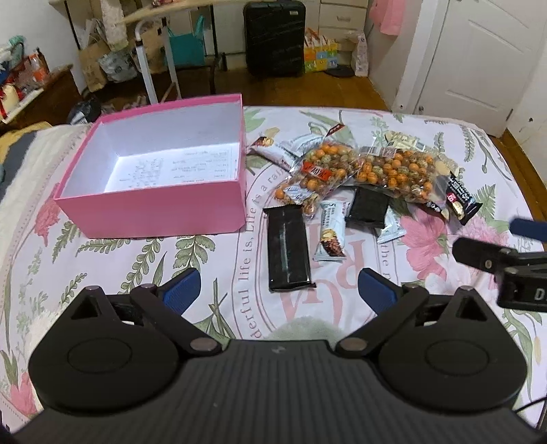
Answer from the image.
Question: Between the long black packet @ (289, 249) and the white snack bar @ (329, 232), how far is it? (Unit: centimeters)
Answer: My estimate is 6.2 cm.

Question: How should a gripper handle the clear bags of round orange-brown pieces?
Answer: Gently, without squeezing hard

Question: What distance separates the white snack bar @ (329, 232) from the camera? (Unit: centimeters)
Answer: I'd estimate 34.7 cm.

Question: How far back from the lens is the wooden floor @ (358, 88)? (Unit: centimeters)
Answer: 148.9 cm from the camera.

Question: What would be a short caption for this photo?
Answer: Packets and a box on a floral tablecloth

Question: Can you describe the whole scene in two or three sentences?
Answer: A table covered with a leafy, floral-patterned cloth holds an open box and a group of assorted packets, some of them clear bags of round orange-brown pieces. Black gripper parts fill the bottom of the view and reach in from the right. Behind the table are a wooden floor, cabinets and various household items.

